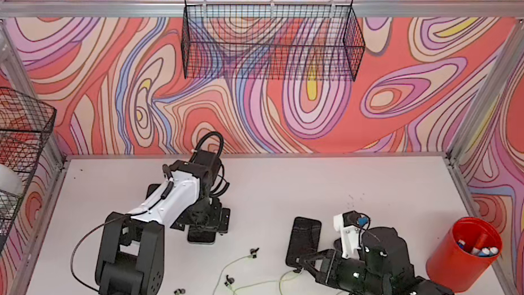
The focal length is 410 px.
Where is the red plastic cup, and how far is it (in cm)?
(465, 253), 84.6 cm
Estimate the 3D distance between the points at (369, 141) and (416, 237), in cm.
32.3
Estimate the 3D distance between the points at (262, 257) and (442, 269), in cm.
43.1
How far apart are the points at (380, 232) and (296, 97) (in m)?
0.558
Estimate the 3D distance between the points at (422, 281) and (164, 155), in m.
0.829
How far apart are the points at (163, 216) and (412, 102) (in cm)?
80.5
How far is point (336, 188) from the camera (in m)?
1.179
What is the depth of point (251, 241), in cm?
103.9
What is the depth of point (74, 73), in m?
1.054
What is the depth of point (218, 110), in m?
1.149
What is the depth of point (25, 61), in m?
1.011
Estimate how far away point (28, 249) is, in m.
1.082
